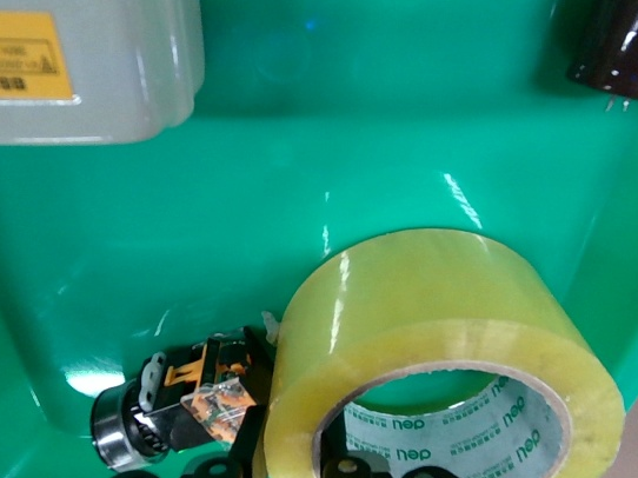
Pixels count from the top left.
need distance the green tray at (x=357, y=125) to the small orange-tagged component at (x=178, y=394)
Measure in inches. 4.3 in
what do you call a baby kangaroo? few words A joey
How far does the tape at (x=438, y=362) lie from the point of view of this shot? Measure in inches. 4.6 in
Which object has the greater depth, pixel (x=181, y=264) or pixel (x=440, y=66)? Pixel (x=181, y=264)
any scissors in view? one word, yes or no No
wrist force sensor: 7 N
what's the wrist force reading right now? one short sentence The wrist force sensor reads 7 N.
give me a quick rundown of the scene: A green plastic tray holds a few loose items, with a big roll of clear yellowish tape at the bottom. Left of the tape is a small black component with a silver ring and orange parts, and a grey plastic case with an orange label sits at the top left. A dark cylindrical part with metal leads is partly visible at the top right, and black gripper parts show at the bottom edge.
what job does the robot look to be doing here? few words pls Picking parts from a bin
